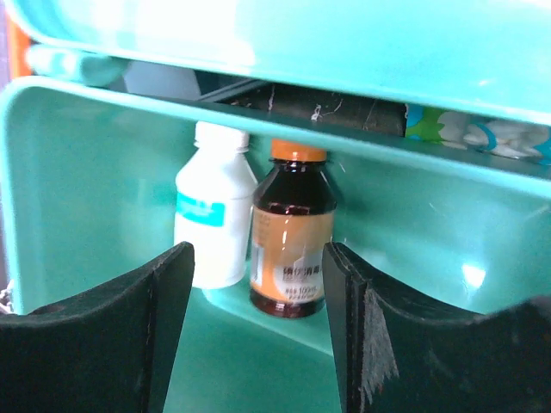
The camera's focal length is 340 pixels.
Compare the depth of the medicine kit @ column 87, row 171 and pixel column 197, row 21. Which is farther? The medicine kit @ column 87, row 171 is the farther one.
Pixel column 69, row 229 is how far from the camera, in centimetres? 13.0 centimetres or so.
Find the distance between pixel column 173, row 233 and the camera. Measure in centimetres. Roughly 19.4 centimetres from the viewpoint.
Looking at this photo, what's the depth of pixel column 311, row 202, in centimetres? Roughly 16.4 centimetres.
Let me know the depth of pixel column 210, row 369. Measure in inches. Depth: 8.0 inches.
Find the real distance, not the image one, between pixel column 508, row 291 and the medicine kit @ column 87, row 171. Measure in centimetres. approx 20.5 centimetres
